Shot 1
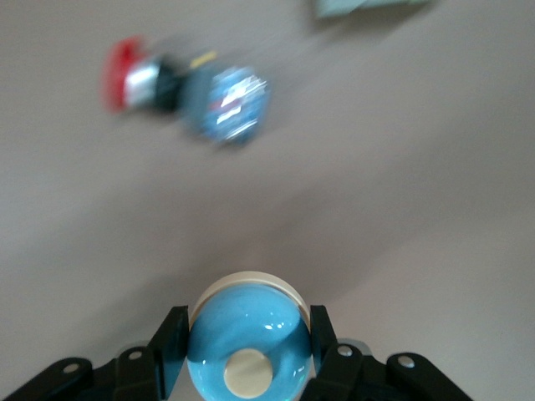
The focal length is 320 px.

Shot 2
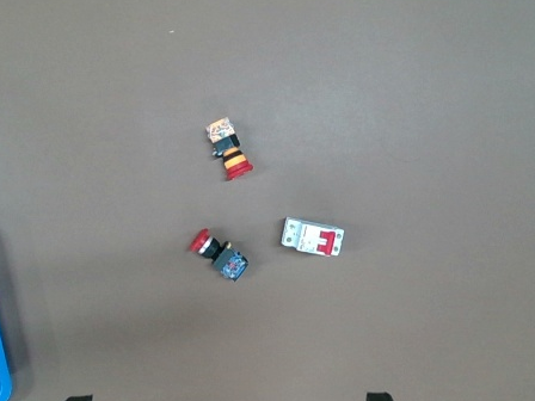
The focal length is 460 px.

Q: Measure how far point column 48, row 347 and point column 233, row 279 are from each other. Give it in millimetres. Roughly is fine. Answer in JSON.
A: {"value_mm": 290}
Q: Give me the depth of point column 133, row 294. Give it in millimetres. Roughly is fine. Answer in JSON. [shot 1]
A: {"value_mm": 217}
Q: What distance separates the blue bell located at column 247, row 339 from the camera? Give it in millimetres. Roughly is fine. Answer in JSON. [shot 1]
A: {"value_mm": 130}
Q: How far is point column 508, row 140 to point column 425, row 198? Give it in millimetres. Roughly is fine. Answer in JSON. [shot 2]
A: {"value_mm": 143}
